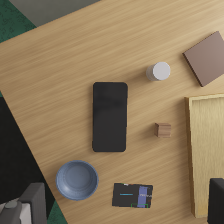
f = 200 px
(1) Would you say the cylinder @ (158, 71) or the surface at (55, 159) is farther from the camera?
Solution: The surface at (55, 159) is deeper.
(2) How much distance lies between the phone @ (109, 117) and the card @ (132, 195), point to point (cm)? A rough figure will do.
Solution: About 18 cm apart.
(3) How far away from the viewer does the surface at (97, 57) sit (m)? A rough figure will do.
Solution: It's 0.39 m away.
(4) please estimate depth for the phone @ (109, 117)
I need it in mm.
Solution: Roughly 393 mm from the viewpoint.
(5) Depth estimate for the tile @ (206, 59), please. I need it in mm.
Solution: I'd say 390 mm.
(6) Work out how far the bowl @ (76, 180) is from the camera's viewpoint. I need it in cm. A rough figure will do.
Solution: Somewhere near 41 cm.
